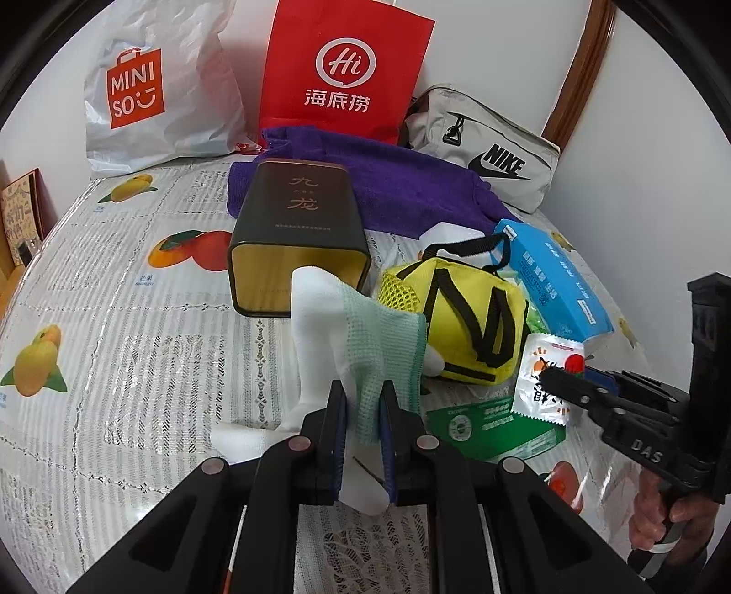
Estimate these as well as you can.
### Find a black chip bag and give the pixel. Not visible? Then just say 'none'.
none

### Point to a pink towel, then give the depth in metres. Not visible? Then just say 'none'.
none

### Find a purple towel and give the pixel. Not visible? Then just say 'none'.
402,182

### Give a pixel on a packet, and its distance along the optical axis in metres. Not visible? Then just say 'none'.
543,365, 0.171 metres

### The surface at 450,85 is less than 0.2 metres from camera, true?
nope

